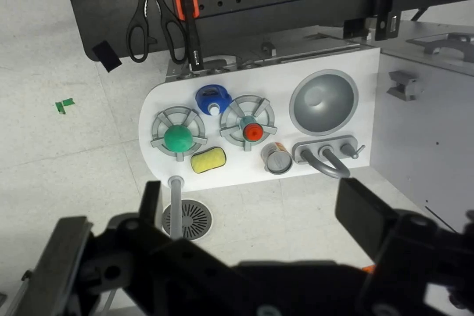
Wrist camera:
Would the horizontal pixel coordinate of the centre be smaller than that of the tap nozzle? yes
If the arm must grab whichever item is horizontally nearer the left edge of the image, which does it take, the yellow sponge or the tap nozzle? the yellow sponge
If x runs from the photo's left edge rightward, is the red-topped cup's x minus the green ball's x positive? yes
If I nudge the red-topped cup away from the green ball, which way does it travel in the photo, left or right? right
